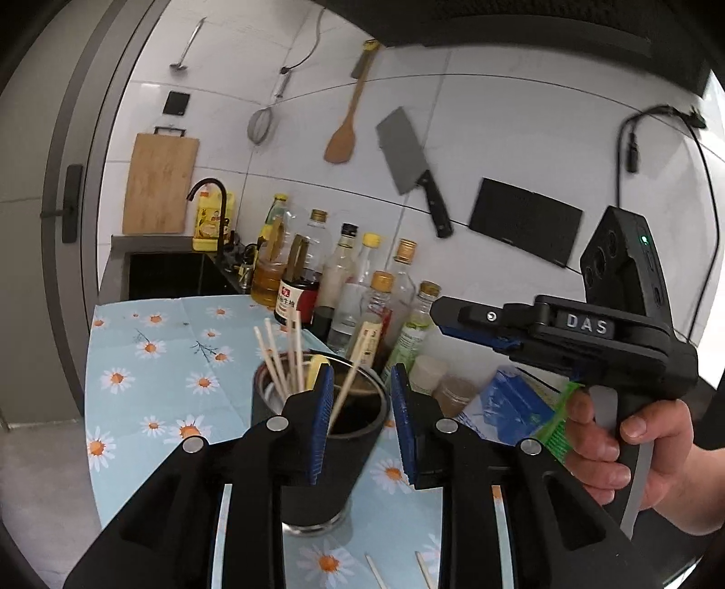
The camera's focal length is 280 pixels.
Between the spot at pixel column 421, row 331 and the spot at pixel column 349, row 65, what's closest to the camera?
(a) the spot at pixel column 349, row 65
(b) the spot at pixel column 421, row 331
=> b
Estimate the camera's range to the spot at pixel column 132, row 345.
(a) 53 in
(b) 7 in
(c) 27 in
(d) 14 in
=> d
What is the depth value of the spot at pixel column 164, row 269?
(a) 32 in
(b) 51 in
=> a
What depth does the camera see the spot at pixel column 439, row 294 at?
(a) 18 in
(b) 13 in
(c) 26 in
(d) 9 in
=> a
